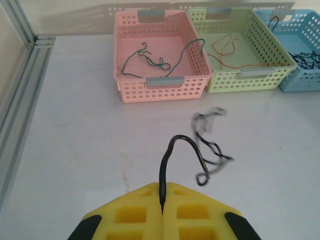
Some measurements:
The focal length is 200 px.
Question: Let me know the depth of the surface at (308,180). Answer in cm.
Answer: 37.7 cm.

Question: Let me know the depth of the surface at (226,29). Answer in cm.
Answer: 65.1 cm.

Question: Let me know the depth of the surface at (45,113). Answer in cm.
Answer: 43.8 cm.

